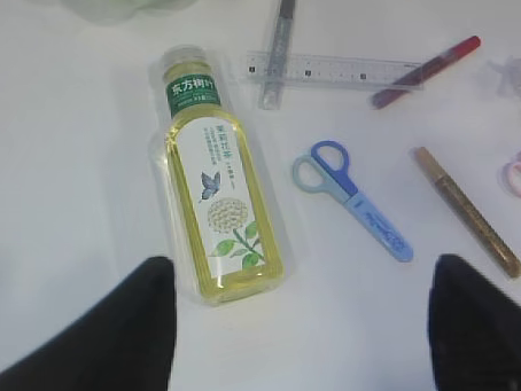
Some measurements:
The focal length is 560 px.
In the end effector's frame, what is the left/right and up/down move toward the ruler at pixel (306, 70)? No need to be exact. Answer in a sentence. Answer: To center the ruler at pixel (306, 70) on the tool axis, the gripper moves 8 millimetres right and 47 millimetres down.
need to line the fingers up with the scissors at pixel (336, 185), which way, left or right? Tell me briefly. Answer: Right, I think.
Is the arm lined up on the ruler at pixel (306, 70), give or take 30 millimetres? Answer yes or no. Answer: No.
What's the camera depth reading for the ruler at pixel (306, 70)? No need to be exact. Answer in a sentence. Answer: The ruler at pixel (306, 70) sits about 511 millimetres away.
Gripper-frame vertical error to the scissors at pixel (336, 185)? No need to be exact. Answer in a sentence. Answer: The TCP, moving up or down in the end effector's frame to center on the scissors at pixel (336, 185), needs to go 125 millimetres down.
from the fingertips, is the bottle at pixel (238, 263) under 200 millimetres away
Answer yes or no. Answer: No.
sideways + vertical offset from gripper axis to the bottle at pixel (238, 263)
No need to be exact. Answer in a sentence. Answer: The sideways and vertical offset from the gripper's axis to the bottle at pixel (238, 263) is 40 millimetres left and 136 millimetres down.
